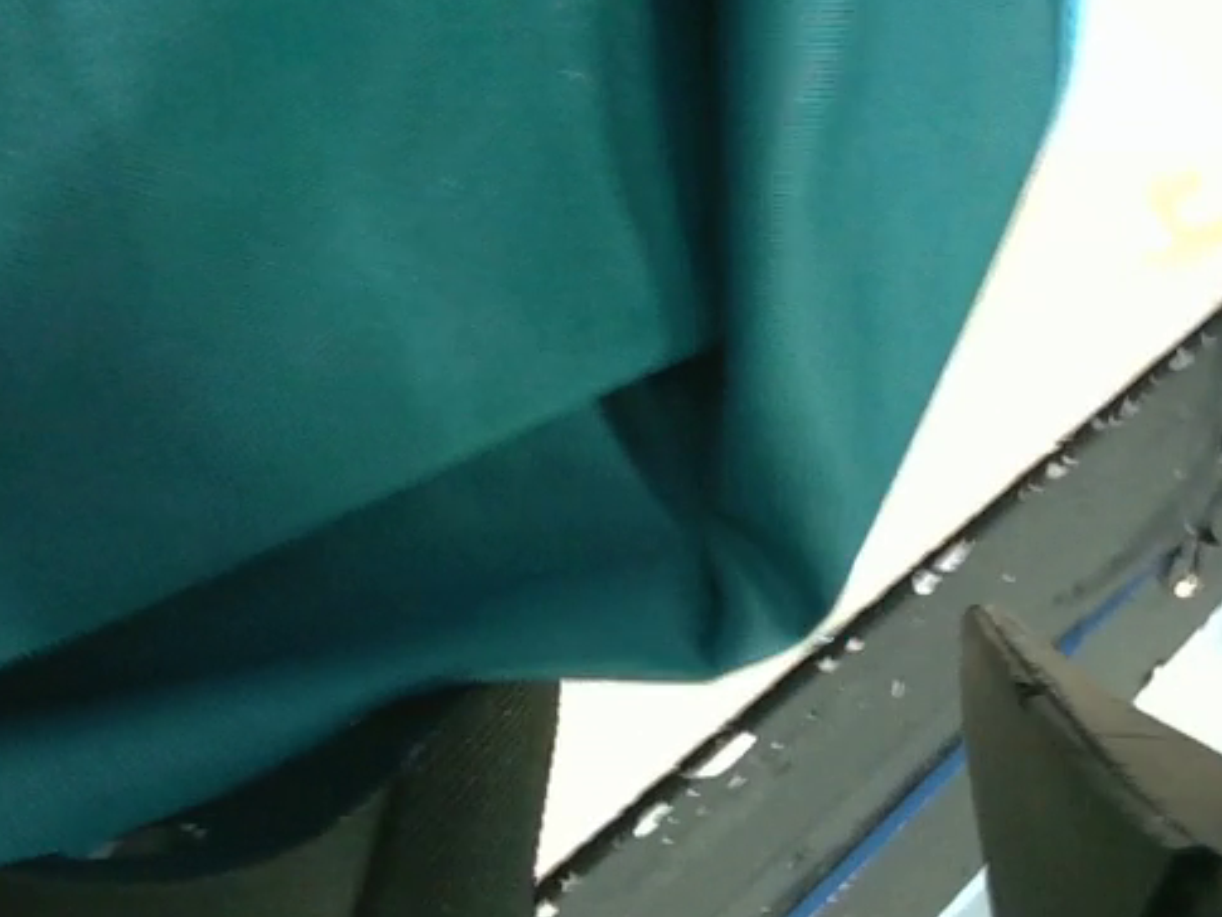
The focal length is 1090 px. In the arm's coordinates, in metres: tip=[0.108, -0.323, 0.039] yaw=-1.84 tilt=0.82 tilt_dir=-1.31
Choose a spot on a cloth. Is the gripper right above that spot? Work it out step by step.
Cloth: at (331, 260)
Going straight down, the gripper lands at: (700, 596)
Offset right in the picture ≈ -0.045 m
Offset up in the picture ≈ 0.058 m
Picture right, in the arm's axes = (cos(yaw), sin(yaw)) = (cos(-1.84), sin(-1.84)) = (-0.266, -0.964)
Picture up, in the arm's axes = (-sin(yaw), cos(yaw)) = (0.964, -0.266)
Move = offset right · picture right + offset up · picture up = -0.045 · (-0.266, -0.964) + 0.058 · (0.964, -0.266) = (0.068, 0.028) m
Target = tip + move = (0.108, -0.323) + (0.068, 0.028) = (0.176, -0.295) m
Length of the move = √(0.068² + 0.028²) = 0.074 m
Lined up (within 0.02 m)? 0.074 ≥ 0.02, so no
